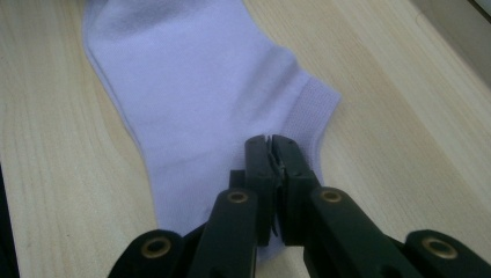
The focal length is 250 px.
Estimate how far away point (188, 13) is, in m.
0.132
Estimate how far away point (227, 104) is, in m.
0.111
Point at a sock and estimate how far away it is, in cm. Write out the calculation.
Location: (209, 88)
Endpoints: (125, 122), (290, 52)
Span in pixels = √((290 - 125)² + (122 - 52)²) = 179 px
Real span ≈ 8.7 cm
Depth = focal length · real span / span in pixels = 250 · 8.7 / 179 = 12.2 cm
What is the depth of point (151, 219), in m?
0.108
